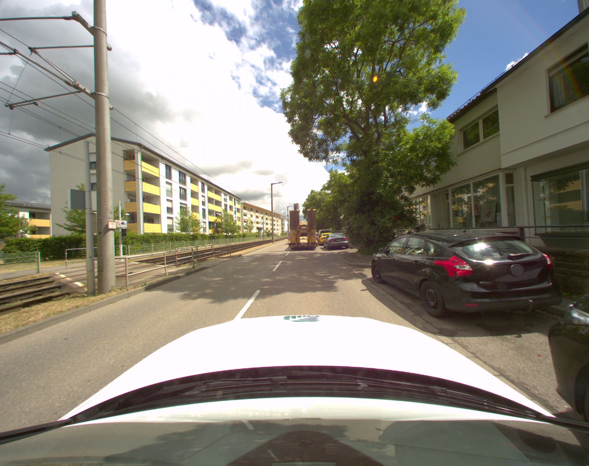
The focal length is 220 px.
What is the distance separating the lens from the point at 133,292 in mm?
5682

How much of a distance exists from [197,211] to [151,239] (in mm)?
18990

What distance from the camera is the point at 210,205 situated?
5003 centimetres

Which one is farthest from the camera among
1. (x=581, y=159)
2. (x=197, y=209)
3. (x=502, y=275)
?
(x=197, y=209)

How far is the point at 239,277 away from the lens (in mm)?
7742

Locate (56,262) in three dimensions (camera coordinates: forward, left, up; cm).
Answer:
(1661, 1828, -228)

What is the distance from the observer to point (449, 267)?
11.5 ft

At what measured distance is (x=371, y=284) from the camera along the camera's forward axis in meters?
6.29

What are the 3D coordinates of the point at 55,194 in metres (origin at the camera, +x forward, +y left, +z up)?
(29.00, 32.04, 4.86)

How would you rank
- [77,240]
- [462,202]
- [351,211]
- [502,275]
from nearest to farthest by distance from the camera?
[502,275] → [351,211] → [462,202] → [77,240]

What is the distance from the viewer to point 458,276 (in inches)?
132

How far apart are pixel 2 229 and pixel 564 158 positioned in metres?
30.9

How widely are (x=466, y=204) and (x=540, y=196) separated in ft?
11.8

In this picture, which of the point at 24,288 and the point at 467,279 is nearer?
the point at 467,279

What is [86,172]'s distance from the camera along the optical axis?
19.0 ft

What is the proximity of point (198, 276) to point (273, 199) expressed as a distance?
28.7 m

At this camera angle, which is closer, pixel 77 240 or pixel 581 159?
pixel 581 159

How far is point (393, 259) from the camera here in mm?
5244

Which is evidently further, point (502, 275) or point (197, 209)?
point (197, 209)

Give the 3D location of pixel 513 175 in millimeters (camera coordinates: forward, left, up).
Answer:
(8746, -8539, 2192)

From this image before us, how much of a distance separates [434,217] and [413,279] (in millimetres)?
11756

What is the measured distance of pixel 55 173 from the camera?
29035 millimetres

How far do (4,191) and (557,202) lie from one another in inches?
1267
